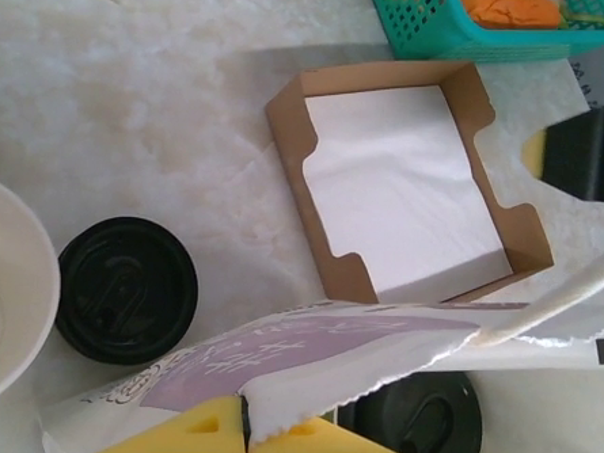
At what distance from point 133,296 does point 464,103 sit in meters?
0.370

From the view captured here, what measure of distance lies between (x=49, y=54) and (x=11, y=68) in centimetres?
2.9

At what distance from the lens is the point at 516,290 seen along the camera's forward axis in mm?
545

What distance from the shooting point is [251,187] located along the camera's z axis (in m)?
0.424

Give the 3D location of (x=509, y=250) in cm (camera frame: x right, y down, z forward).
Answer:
(19.6, 2.3, 53.0)

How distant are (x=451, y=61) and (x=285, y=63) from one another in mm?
153

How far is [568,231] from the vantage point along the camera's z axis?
0.622 m

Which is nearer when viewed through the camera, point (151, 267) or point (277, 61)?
point (151, 267)

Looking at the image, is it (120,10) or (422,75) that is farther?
(422,75)

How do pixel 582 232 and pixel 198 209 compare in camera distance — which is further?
pixel 582 232

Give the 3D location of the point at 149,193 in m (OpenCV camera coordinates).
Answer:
(-0.110, -0.024, 0.378)

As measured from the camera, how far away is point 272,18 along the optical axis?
1.602 feet

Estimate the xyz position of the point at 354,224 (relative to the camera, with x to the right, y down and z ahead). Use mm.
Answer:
(44, -2, 467)

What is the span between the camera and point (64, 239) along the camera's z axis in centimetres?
33.7

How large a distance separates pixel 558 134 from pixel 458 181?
17.6cm

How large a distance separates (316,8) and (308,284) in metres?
0.274

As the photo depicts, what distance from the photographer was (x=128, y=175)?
37.3 cm

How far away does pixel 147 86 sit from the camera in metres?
0.401

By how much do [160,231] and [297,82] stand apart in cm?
15.9

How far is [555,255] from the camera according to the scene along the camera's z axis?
1.962ft

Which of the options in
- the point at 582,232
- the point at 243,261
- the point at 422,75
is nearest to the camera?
the point at 243,261

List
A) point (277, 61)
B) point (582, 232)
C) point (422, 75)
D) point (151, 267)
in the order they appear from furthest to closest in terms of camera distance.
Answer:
point (582, 232)
point (422, 75)
point (277, 61)
point (151, 267)

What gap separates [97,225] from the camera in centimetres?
31.3
